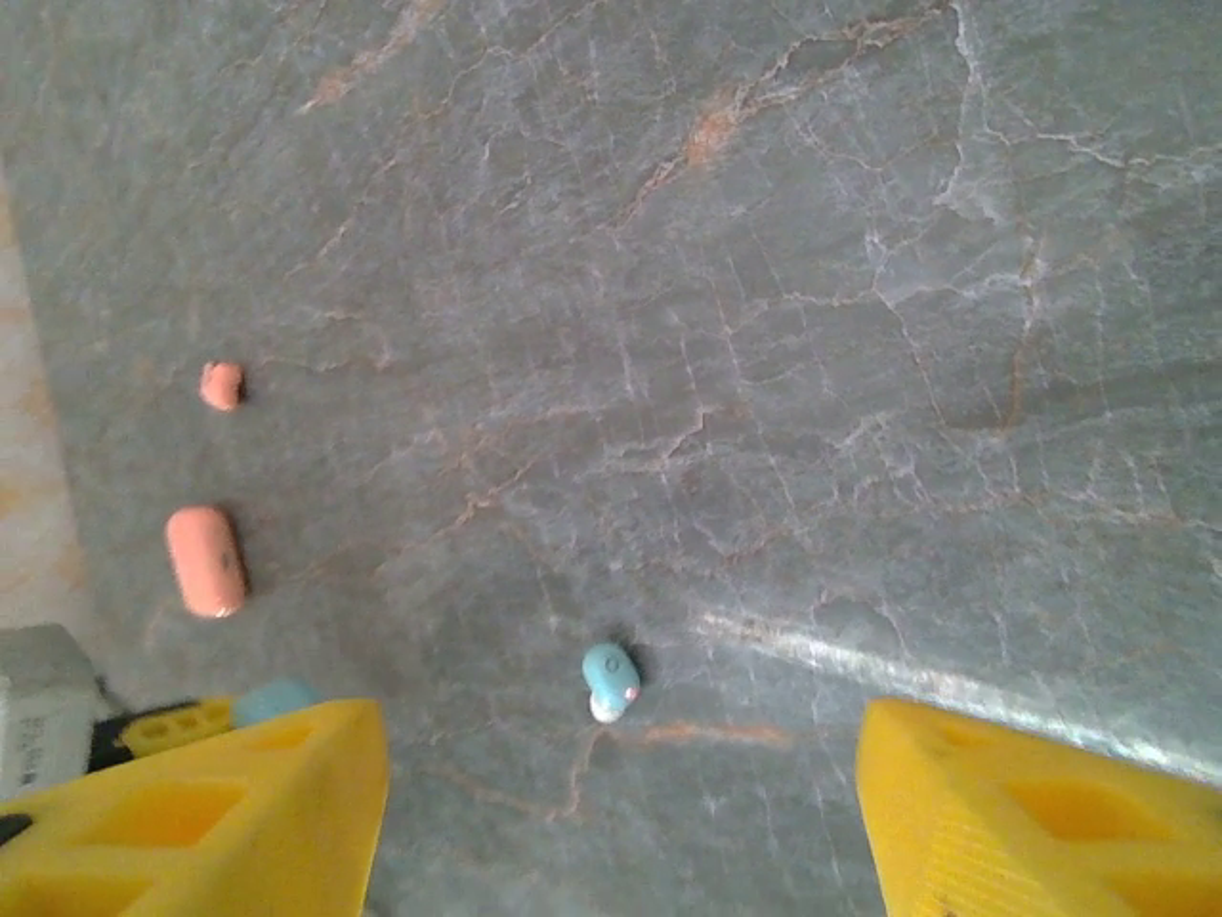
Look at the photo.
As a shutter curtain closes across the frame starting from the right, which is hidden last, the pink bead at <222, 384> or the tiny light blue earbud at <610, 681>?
the pink bead
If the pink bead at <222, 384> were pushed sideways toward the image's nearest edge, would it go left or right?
left
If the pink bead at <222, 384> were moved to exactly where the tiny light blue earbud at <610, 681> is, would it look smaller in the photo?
no
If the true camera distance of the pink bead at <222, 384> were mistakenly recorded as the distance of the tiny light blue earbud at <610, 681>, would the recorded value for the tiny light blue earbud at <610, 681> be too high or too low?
too high
